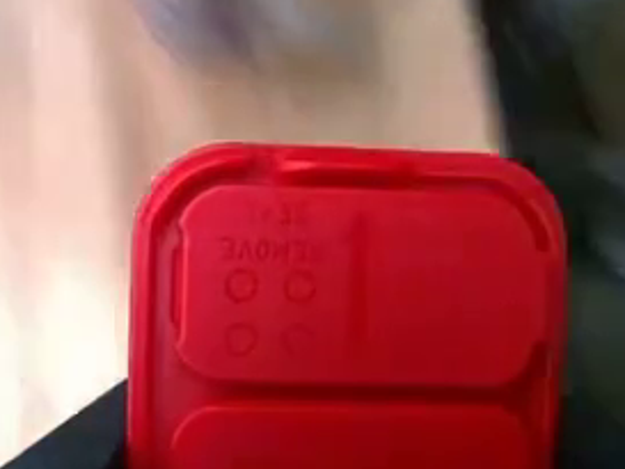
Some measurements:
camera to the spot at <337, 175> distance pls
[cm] 7.9
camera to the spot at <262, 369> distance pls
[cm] 7.3
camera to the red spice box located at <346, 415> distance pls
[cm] 7.5
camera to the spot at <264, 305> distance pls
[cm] 7.4
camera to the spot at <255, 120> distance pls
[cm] 35.9
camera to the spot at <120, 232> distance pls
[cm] 33.6
